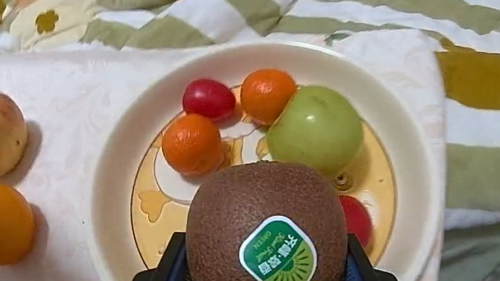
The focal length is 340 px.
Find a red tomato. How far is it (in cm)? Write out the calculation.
Location: (207, 98)
Edges: (184, 92), (235, 105)
Size in pixels = √((235 − 184)² + (105 − 92)²) = 53 px
Real size ≈ 3.5 cm
Depth = focal length × real size / size in pixels = 340 × 3.5 / 53 = 22.5 cm
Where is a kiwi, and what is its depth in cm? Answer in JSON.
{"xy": [266, 227], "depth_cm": 9.2}
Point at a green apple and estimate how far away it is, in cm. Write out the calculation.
Location: (318, 131)
Edges: (284, 109), (351, 159)
Size in pixels = √((351 − 284)² + (159 − 109)²) = 84 px
Real size ≈ 4.3 cm
Depth = focal length × real size / size in pixels = 340 × 4.3 / 84 = 17.4 cm
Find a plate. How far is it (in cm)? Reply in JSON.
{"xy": [139, 199], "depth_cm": 20.7}
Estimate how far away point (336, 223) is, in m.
0.101
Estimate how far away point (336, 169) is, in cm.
17.3
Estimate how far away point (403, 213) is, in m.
0.176
